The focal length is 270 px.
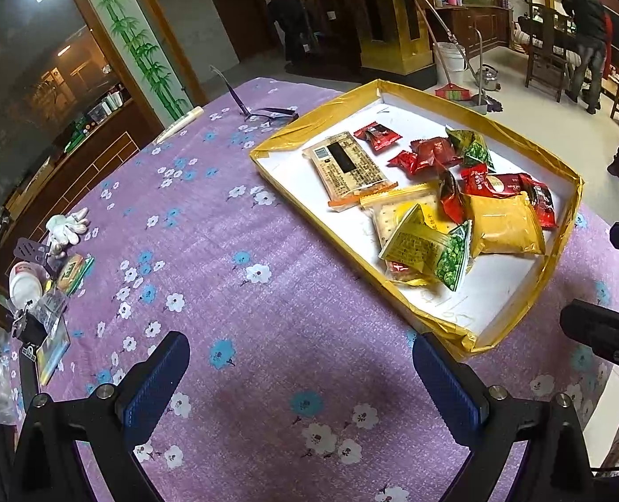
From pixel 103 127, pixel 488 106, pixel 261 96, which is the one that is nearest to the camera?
pixel 261 96

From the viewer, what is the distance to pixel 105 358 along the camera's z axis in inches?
9.25

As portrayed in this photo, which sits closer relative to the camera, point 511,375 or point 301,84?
point 511,375

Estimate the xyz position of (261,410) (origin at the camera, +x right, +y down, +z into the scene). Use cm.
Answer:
(-3.6, 12.3, 18.1)

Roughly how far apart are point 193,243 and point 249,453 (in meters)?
0.239

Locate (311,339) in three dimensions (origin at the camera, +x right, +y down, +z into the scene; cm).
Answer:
(0.1, 7.0, 20.7)

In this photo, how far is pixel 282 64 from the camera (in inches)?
119.32

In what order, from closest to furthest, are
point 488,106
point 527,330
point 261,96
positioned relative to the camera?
point 527,330 → point 261,96 → point 488,106

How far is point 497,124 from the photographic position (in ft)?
0.741

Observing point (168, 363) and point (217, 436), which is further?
point (217, 436)

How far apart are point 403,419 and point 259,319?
0.143 metres

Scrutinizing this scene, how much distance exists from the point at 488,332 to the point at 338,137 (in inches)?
10.51

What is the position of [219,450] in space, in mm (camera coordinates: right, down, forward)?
(-70, 158, 164)

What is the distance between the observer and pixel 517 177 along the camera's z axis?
0.216 meters

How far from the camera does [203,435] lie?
0.174 m

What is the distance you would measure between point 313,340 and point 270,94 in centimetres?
51.6

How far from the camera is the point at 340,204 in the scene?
0.260 meters

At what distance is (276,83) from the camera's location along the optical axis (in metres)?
0.555

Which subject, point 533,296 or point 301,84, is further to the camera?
point 301,84

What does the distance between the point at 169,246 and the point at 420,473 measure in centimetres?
35.5

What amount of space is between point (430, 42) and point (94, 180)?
249.7 centimetres

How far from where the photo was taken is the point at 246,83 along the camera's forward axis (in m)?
0.609

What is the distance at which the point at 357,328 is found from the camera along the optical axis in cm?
20.2
